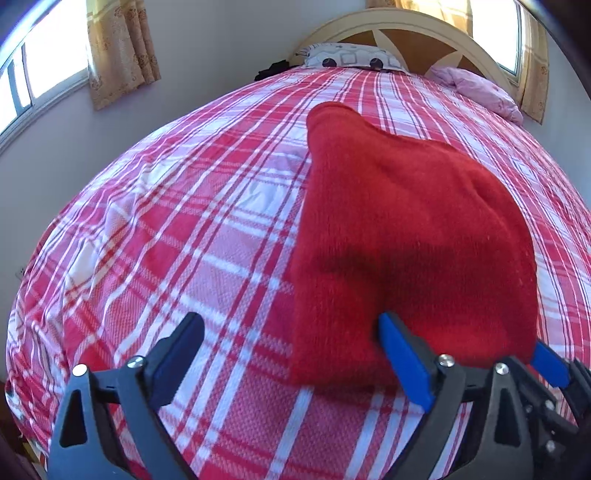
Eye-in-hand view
How far is the surface at x=120, y=158 located from the surface at x=395, y=112? Tell me briefly.
About 57.8 cm apart.
The surface at x=354, y=308 closer than the surface at x=120, y=158? Yes or no?
Yes.
Okay, the surface at x=350, y=311 versus the surface at x=395, y=112: which one's closer to the camera? Tell me briefly.
The surface at x=350, y=311 is nearer the lens.
How much distance separates the camera from the surface at x=275, y=323? Tell me briefly.
The camera is 13.7 cm from the surface at x=275, y=323.
Tell me the distance from the viewpoint to the surface at x=194, y=96. Tell me briefly.
It's about 118.1 cm away.
